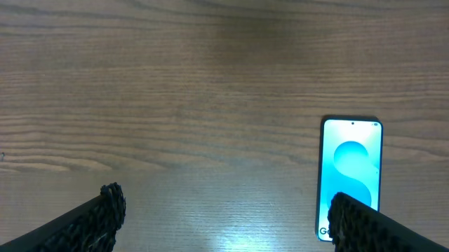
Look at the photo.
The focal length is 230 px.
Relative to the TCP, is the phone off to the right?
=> yes
